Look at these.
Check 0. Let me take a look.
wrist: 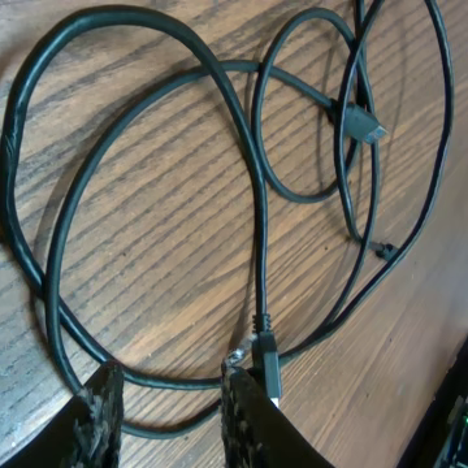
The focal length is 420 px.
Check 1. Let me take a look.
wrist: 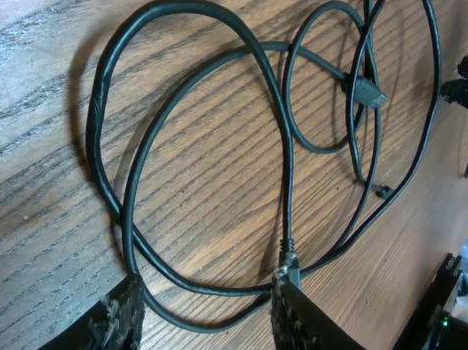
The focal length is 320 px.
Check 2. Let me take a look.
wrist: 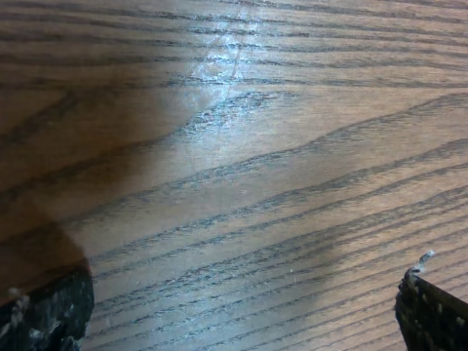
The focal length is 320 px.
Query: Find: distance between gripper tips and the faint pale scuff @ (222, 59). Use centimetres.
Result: 6.9cm
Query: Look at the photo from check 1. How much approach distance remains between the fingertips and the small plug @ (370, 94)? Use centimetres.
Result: 15.0cm
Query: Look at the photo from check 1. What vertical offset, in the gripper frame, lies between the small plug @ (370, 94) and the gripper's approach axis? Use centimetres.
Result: up: 2.8cm
